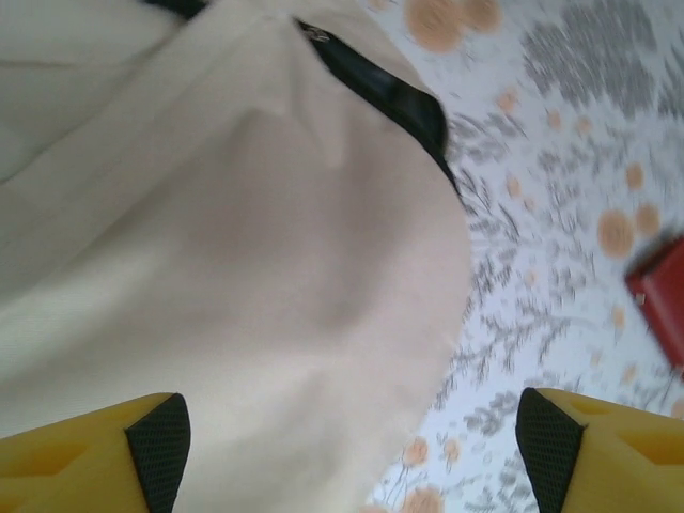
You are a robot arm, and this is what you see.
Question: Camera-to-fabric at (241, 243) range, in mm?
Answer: 185

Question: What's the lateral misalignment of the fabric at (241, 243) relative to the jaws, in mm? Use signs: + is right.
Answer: -49

